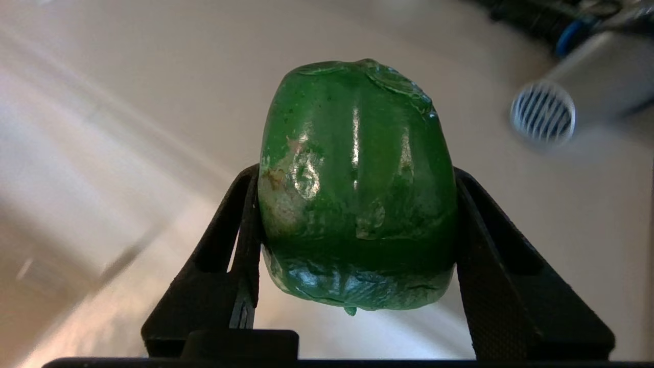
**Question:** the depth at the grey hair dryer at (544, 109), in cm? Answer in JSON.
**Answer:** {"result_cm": 26.6}

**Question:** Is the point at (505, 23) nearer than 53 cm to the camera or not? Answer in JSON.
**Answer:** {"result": true}

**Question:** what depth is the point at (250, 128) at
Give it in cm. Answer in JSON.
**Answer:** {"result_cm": 25.3}

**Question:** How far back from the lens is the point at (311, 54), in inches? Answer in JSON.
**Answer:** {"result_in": 11.8}

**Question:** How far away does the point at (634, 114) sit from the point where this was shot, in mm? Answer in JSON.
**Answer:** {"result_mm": 282}

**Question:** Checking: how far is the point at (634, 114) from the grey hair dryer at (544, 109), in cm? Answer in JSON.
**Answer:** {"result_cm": 9.0}

